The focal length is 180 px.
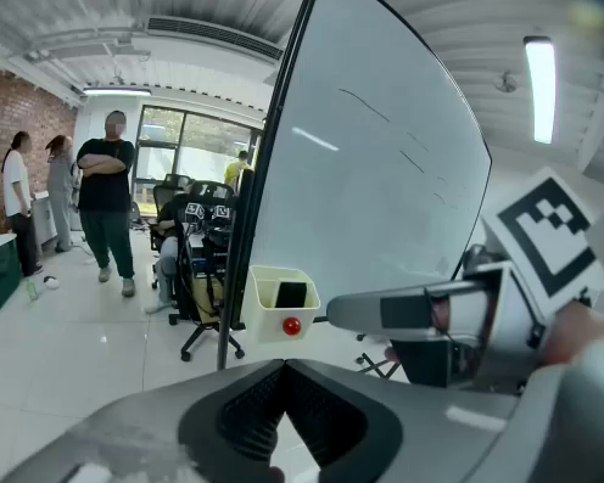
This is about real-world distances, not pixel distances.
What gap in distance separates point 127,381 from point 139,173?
3.650m

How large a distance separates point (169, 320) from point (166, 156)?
3.276 metres

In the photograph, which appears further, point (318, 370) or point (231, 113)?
point (231, 113)

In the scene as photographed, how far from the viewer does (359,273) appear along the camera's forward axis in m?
0.459

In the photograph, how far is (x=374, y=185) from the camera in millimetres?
403

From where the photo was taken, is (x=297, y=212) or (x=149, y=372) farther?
(x=149, y=372)

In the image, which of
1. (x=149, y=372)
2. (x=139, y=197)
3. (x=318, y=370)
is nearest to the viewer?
(x=318, y=370)

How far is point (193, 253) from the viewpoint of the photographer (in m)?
0.792

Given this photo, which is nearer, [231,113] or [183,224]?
[183,224]

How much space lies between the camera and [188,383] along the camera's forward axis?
53 millimetres

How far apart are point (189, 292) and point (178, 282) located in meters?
0.103

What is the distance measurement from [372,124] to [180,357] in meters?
1.593

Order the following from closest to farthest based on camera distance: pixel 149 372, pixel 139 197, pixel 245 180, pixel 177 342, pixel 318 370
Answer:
1. pixel 318 370
2. pixel 245 180
3. pixel 149 372
4. pixel 177 342
5. pixel 139 197

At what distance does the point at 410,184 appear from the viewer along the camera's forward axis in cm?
45.1

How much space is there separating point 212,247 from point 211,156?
333.4 centimetres

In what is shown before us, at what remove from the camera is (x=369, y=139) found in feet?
1.201

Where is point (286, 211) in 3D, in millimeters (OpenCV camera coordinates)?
(-27, -56, 337)

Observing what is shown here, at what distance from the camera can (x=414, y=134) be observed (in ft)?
1.365

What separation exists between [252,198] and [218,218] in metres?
0.786

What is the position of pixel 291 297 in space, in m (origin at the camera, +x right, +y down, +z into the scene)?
(-0.017, 0.099, 0.316)

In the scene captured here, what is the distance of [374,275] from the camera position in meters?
0.484

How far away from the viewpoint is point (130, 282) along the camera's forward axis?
1.276 meters

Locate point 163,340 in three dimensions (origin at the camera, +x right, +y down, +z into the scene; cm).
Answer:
(-105.1, 75.2, 104.7)
